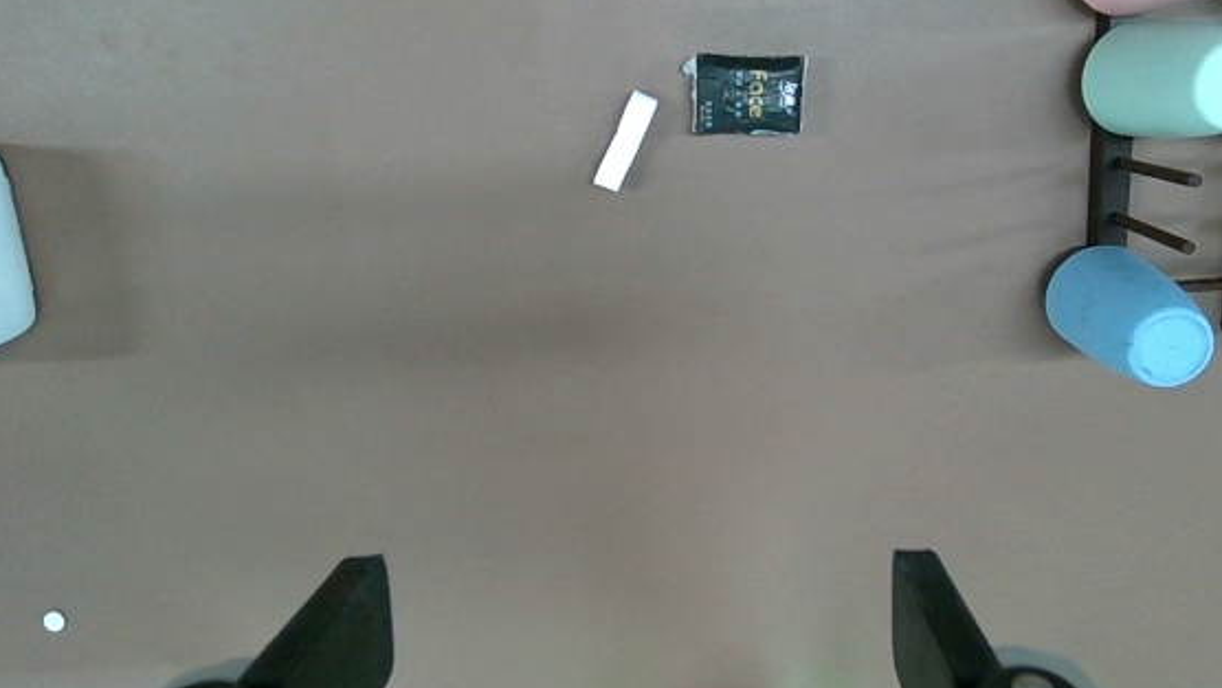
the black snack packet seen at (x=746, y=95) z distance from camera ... 583 millimetres
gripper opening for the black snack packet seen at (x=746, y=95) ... 51 millimetres
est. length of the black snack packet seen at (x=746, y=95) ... 75 millimetres
